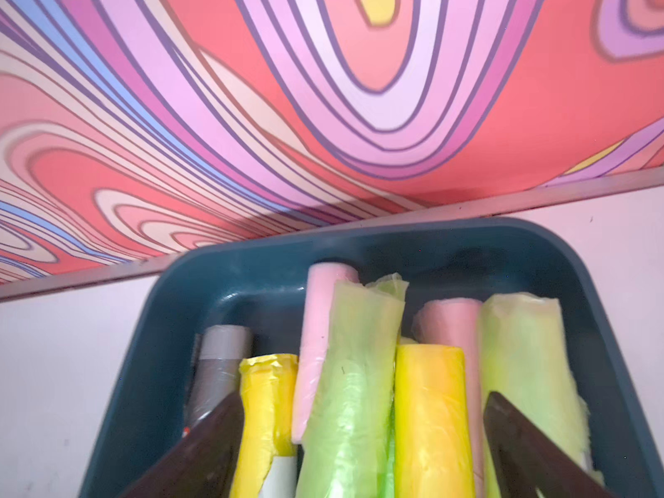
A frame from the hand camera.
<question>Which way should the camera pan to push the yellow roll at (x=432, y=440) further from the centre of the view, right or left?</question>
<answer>left</answer>
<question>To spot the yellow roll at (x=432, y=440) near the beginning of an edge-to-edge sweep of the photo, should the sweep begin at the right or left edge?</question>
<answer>right</answer>
